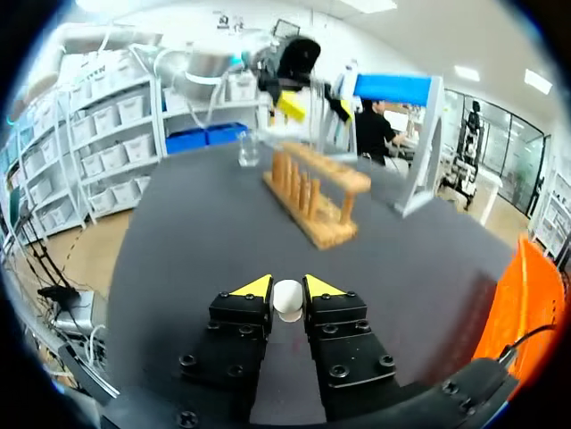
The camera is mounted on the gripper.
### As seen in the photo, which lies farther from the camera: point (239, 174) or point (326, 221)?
point (239, 174)

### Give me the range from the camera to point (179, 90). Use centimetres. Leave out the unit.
33.4

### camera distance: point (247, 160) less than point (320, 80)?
No

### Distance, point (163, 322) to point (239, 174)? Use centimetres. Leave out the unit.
37.4

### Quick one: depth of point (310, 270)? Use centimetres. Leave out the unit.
21.0

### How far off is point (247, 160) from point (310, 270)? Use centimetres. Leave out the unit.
38.2

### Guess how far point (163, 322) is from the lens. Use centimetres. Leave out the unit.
13.5

